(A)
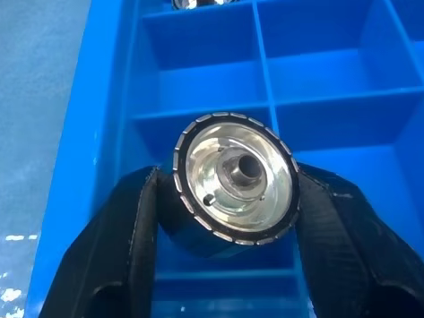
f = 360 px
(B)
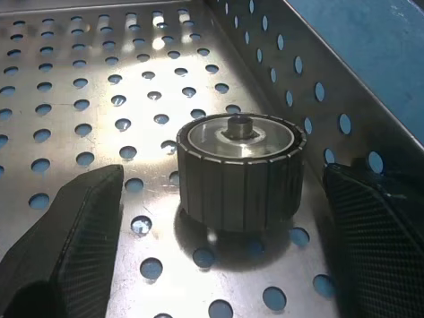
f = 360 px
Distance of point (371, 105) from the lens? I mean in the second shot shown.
Approx. 3.8 in
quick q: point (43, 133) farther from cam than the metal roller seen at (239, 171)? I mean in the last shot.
Yes
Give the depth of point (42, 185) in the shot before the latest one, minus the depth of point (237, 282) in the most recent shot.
2.9 in
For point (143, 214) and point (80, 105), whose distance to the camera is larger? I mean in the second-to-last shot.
Point (80, 105)
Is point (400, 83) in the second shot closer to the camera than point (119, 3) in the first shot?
No
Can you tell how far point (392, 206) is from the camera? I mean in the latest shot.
Approx. 2.9 in
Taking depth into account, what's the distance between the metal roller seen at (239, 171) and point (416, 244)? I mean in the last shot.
Approx. 1.6 in
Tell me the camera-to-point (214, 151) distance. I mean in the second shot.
Approx. 3.8 in
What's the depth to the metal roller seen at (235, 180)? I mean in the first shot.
Approx. 3.7 in
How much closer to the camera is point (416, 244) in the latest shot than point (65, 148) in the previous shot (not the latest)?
1.5 in
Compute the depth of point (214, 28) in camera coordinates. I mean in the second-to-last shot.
Approx. 6.7 in
